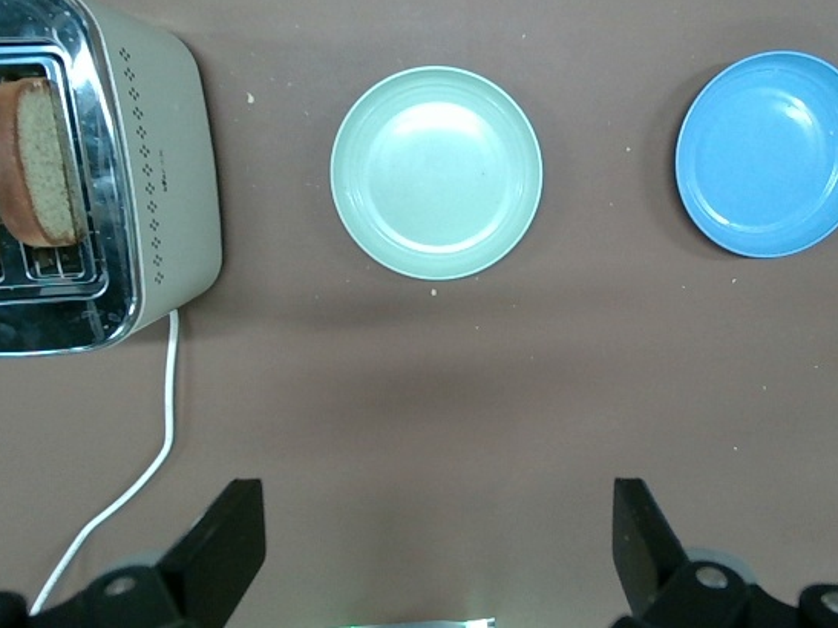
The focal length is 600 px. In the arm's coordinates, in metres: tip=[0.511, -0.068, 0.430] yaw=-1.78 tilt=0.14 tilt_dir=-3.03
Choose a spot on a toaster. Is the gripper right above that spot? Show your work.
Toaster: pixel (127, 83)
Where the gripper would land: (448, 235)
Offset right in the picture ≈ -0.216 m
Offset up in the picture ≈ 0.137 m
Picture right, in the arm's axes = (cos(yaw), sin(yaw)) = (cos(-1.78), sin(-1.78)) = (-0.208, -0.978)
Picture up, in the arm's axes = (-sin(yaw), cos(yaw)) = (0.978, -0.208)
Move = offset right × picture right + offset up × picture up = -0.216 × (-0.208, -0.978) + 0.137 × (0.978, -0.208) = (0.179, 0.183) m
New position = tip + move = (0.511, -0.068) + (0.179, 0.183) = (0.690, 0.115) m
Length of the move = √(0.179² + 0.183²) = 0.256 m
Lined up (within 0.02 m)? 0.256 ≥ 0.02, so no
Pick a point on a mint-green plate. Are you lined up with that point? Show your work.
Mint-green plate: pixel (437, 153)
Where the gripper would land: (448, 235)
Offset right in the picture ≈ -0.008 m
Offset up in the picture ≈ 0.079 m
Picture right, in the arm's axes = (cos(yaw), sin(yaw)) = (cos(-1.78), sin(-1.78)) = (-0.208, -0.978)
Picture up, in the arm's axes = (-sin(yaw), cos(yaw)) = (0.978, -0.208)
Move = offset right × picture right + offset up × picture up = -0.008 × (-0.208, -0.978) + 0.079 × (0.978, -0.208) = (0.079, -0.009) m
New position = tip + move = (0.511, -0.068) + (0.079, -0.009) = (0.590, -0.077) m
Length of the move = √(0.079² + (-0.009)²) = 0.080 m
Lined up (within 0.02 m)? 0.080 ≥ 0.02, so no
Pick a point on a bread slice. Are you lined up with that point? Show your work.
Bread slice: pixel (29, 161)
Where the gripper would land: (448, 235)
Offset right in the picture ≈ -0.246 m
Offset up in the picture ≈ 0.087 m
Picture right, in the arm's axes = (cos(yaw), sin(yaw)) = (cos(-1.78), sin(-1.78)) = (-0.208, -0.978)
Picture up, in the arm's axes = (-sin(yaw), cos(yaw)) = (0.978, -0.208)
Move = offset right × picture right + offset up × picture up = -0.246 × (-0.208, -0.978) + 0.087 × (0.978, -0.208) = (0.136, 0.222) m
New position = tip + move = (0.511, -0.068) + (0.136, 0.222) = (0.647, 0.154) m
Length of the move = √(0.136² + 0.222²) = 0.260 m
Lined up (within 0.02 m)? 0.260 ≥ 0.02, so no
